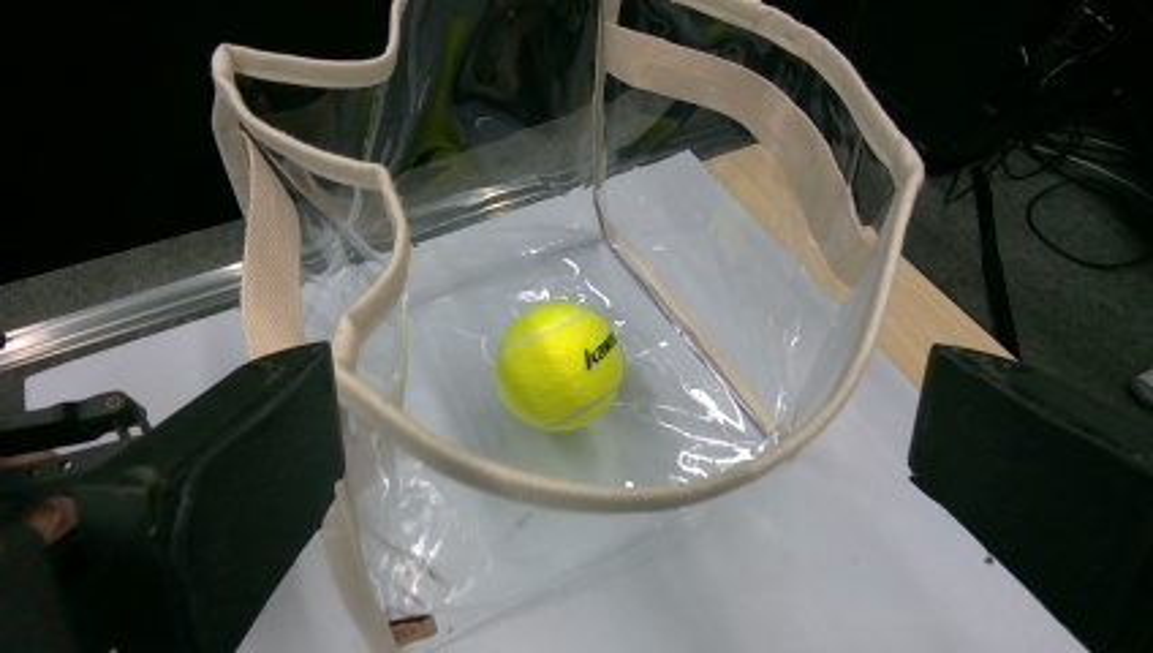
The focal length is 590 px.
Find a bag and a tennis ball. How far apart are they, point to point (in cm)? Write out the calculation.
Bag: at (569, 202), depth ≈ 46.5 cm
Tennis ball: at (558, 357), depth ≈ 29.2 cm
Gap in the image plane ≈ 11.3 cm
Depth gap = 46.5 - 29.2 = 17.3 cm
Distance = √(gap in the image plane² + depth gap²) = √(11.3² + 17.3²) = 20.7 cm
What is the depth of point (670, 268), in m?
0.432
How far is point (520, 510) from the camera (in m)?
0.328
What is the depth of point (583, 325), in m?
0.300
